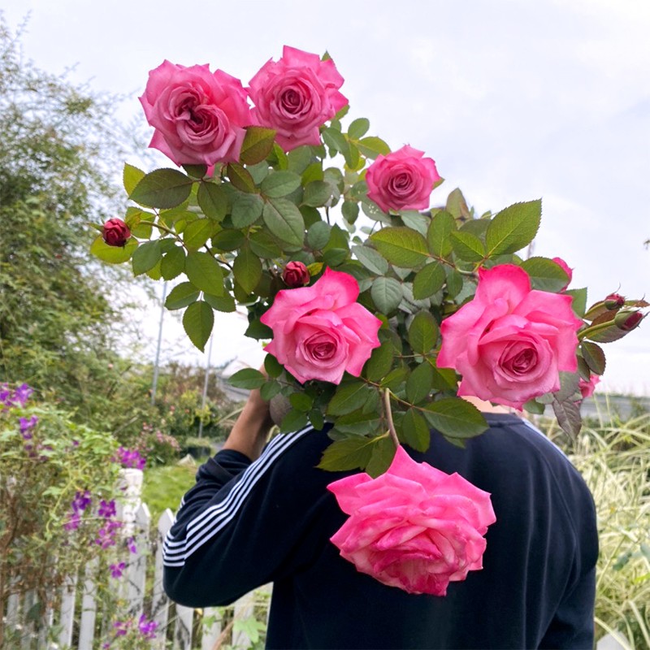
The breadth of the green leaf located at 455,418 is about 40 millimetres.
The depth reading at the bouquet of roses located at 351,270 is 1134 millimetres.
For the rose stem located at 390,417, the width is 6 millimetres.
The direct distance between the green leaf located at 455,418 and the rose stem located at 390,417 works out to 67 millimetres.
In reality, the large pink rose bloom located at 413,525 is 144 millimetres wide.
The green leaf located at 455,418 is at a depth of 1054 millimetres.
